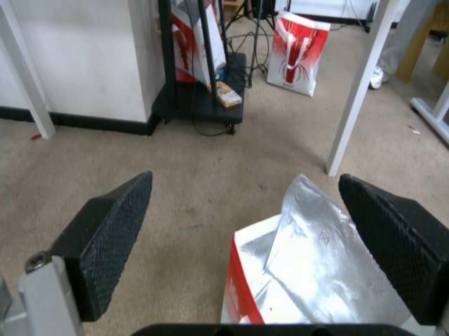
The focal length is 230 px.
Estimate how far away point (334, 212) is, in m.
0.419
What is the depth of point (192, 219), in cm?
75.8
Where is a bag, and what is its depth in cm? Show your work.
Position in the image: (300, 38)
Edge pixels: (272, 47), (319, 59)
Size in the image = √((319 - 272)² + (59 - 47)²) = 49 px
Real size ≈ 26.9 cm
Distance = focal length · real size / size in the image = 230 · 26.9 / 49 = 126.3 cm
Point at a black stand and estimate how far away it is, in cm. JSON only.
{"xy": [183, 101], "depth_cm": 109.4}
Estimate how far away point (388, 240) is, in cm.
8.6
